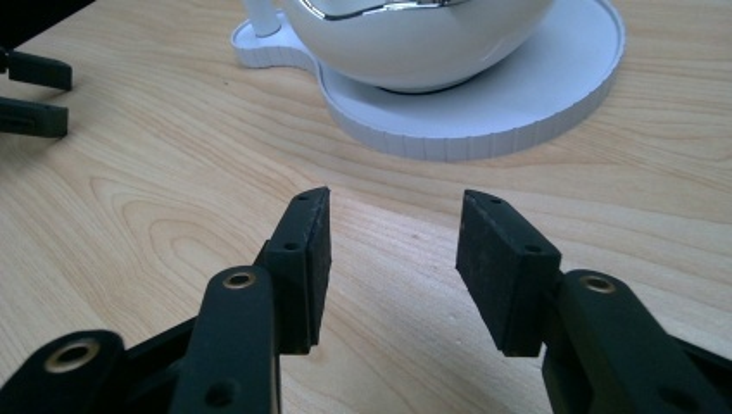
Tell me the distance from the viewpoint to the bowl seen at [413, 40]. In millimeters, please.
Roughly 144 millimeters.

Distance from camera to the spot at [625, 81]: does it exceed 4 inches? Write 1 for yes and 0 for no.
1

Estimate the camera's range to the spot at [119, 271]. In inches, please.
Approximately 7 inches.

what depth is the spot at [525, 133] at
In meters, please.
0.17 meters.

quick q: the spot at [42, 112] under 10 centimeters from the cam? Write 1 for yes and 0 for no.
0

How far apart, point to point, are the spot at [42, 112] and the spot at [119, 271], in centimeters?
Estimated: 16 centimeters.

